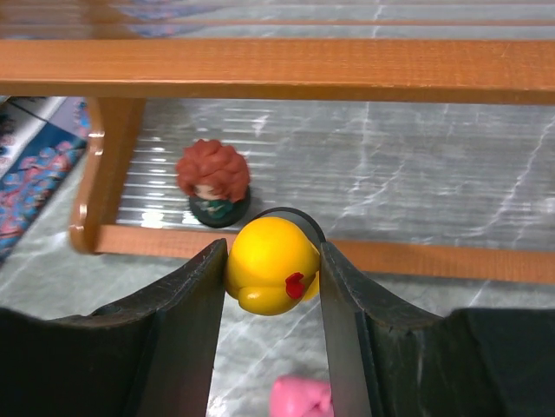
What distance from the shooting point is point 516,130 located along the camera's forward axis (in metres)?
0.270

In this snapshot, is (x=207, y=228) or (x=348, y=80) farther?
(x=207, y=228)

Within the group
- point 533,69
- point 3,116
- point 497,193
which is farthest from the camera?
point 3,116

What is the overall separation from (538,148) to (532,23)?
0.416 ft

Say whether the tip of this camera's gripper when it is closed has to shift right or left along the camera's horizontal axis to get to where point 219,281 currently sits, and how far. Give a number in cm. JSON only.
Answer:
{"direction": "left", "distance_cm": 1.9}

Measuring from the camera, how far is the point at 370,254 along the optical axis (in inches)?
8.94

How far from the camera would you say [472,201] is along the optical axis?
25.6 centimetres

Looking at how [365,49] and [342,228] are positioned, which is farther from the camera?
[342,228]

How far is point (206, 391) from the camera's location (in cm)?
11.0

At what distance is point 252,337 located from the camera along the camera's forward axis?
0.240 meters

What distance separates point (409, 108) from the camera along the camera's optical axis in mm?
284

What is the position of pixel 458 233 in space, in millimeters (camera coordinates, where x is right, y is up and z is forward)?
(128, -19, 249)

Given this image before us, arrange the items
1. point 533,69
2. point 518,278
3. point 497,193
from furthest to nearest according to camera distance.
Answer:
1. point 497,193
2. point 518,278
3. point 533,69

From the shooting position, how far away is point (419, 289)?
0.790 ft

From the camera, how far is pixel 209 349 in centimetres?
11.3

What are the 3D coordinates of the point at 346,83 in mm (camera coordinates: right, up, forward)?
(20, 40, 111)

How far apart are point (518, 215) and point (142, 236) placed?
27.5cm

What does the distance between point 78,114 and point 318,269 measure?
0.932 ft

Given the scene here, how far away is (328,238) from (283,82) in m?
0.161

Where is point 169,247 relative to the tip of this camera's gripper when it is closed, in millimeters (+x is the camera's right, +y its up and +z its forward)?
(-76, -10, 90)

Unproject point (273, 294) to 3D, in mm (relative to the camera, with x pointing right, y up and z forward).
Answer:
(-4, -31, 119)

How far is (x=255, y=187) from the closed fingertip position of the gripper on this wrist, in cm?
13.0

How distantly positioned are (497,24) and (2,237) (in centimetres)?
46.3

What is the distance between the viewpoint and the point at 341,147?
0.279m

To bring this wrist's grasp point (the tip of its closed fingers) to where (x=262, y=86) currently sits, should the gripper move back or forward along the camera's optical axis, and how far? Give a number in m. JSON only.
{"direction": "back", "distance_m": 0.035}

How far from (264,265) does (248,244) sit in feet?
0.036

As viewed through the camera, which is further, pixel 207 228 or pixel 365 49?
pixel 207 228
